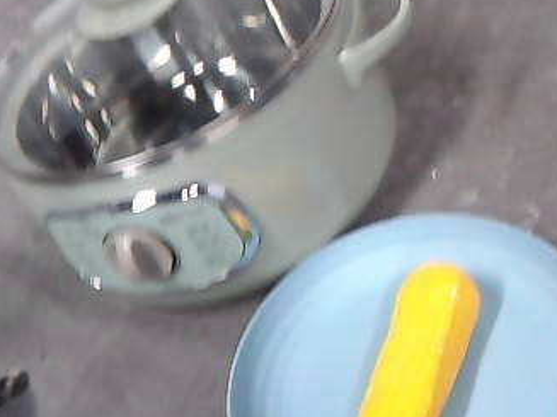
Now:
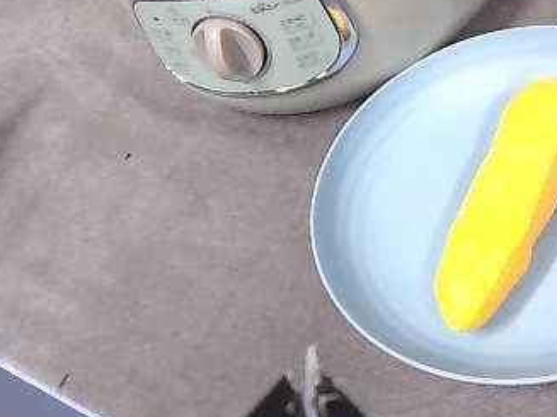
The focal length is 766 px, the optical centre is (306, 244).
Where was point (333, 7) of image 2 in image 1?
[234, 214]
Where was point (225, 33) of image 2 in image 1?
[135, 242]
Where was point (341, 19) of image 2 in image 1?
[243, 224]
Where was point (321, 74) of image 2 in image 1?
[228, 271]
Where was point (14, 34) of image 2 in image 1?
out of view
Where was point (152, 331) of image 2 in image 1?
out of view
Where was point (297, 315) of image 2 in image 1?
out of view
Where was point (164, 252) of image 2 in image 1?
out of view
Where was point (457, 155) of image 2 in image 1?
[361, 336]
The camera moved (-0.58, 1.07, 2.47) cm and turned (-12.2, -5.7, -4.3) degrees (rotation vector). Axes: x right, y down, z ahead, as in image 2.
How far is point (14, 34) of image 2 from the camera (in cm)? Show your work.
In image 1: out of view, so can't triangulate
Depth ≈ 64.3 cm
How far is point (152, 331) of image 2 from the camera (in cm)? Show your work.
In image 1: out of view, so can't triangulate
Depth ≈ 43.0 cm
